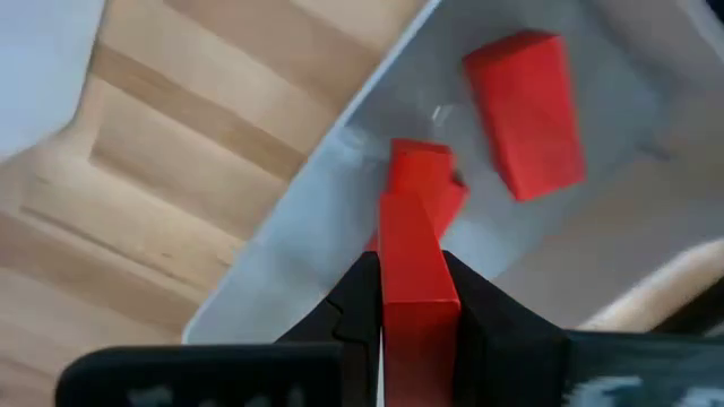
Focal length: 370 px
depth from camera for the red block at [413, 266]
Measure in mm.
85 millimetres.
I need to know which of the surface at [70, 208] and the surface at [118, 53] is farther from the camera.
The surface at [70, 208].
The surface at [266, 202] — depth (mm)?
190 millimetres.
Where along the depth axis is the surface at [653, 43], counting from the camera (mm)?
135 millimetres.
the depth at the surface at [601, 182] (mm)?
185 millimetres.
